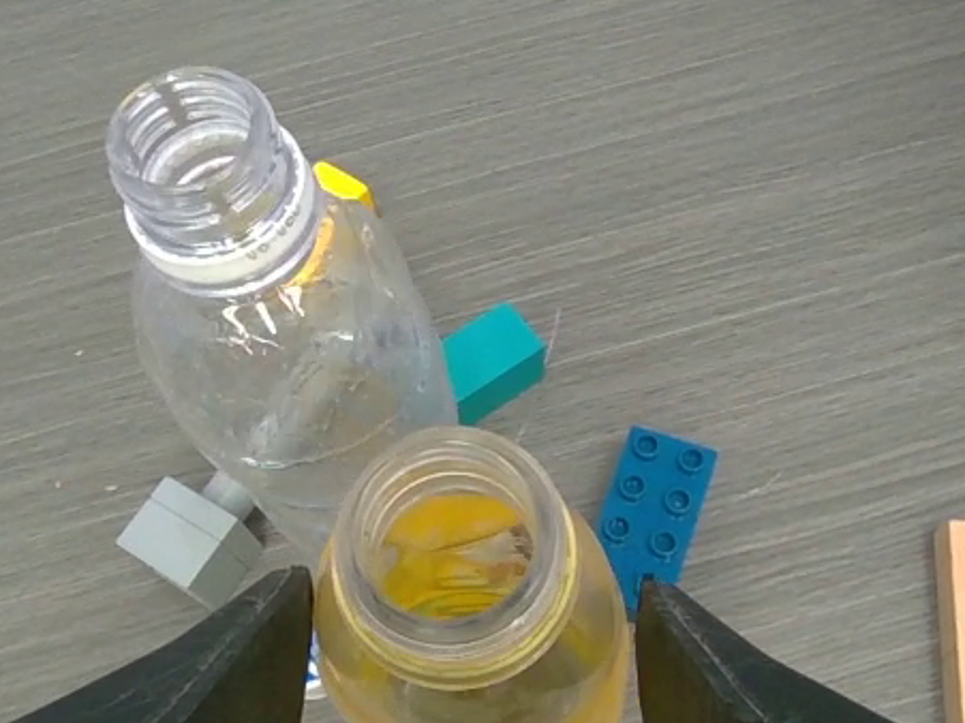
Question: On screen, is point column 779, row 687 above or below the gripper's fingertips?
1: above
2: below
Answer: 2

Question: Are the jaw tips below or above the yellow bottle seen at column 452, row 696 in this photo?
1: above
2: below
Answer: 1

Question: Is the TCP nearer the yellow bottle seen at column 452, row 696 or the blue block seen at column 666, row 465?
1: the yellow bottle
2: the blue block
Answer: 1

